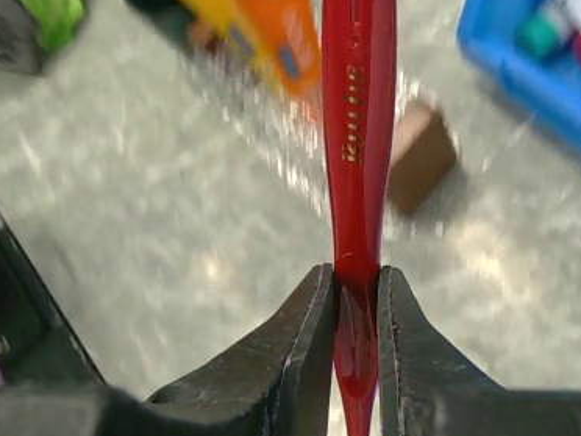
* **closer: the surface at <531, 258> or the surface at <128, 67>:** The surface at <531, 258>.
* **closer: the surface at <573, 36> or the surface at <545, 408>:** The surface at <545, 408>.
* **closer: the surface at <408, 378> or the surface at <266, 202>:** The surface at <408, 378>.
* **the surface at <383, 91> distance from viewpoint:** 12.3 cm.
* **3D dist the surface at <128, 67> to the surface at <266, 202>:** 19.9 cm.
* **d(the surface at <383, 91>, the surface at <408, 378>):** 6.3 cm.
